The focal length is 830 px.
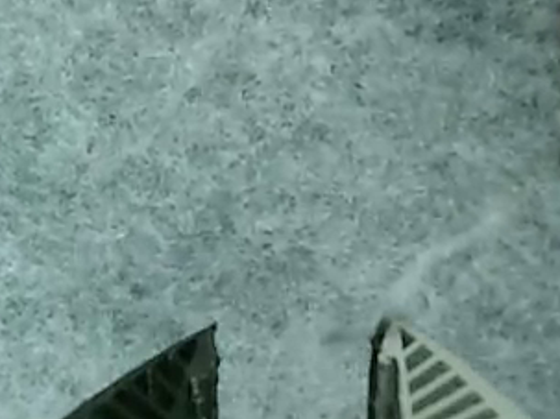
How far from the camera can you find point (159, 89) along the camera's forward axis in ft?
0.482

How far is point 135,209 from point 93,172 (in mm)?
10

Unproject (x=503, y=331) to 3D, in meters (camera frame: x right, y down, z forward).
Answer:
(0.038, 0.021, 0.142)

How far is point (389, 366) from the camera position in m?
0.113

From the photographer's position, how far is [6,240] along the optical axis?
147 millimetres

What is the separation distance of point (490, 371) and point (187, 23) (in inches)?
3.15

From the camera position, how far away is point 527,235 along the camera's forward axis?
0.469ft

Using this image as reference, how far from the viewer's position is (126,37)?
0.148 metres

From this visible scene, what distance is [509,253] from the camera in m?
0.143

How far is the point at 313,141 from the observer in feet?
0.476

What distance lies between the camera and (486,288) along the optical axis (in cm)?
14.3

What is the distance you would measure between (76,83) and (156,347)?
49mm

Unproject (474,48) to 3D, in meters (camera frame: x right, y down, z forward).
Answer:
(0.033, -0.028, 0.145)

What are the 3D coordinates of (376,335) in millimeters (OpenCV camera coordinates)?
(16, 21, 140)

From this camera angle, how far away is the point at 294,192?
0.145 metres

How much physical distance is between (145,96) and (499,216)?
0.213 ft

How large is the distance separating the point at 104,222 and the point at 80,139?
15 mm
